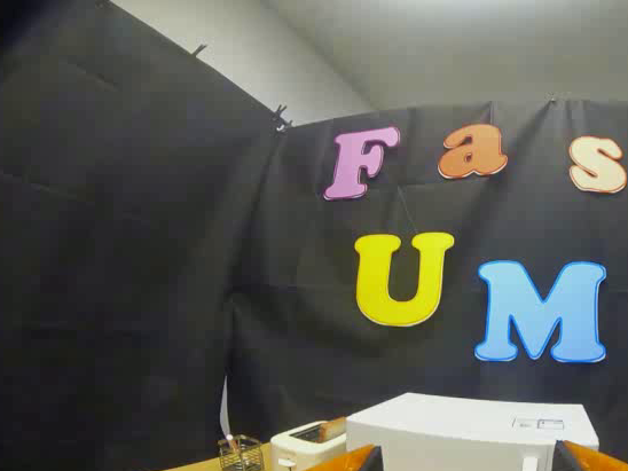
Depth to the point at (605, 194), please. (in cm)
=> Around 82.5 centimeters.
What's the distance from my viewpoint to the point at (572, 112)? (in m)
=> 1.005 meters, roughly.
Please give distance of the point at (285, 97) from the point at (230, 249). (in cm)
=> It comes to 148.8 centimeters.
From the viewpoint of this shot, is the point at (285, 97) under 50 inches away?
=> no
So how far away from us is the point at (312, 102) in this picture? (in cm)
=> Estimated at 260.1 centimeters.
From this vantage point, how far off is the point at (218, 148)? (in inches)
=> Depth: 56.6 inches.
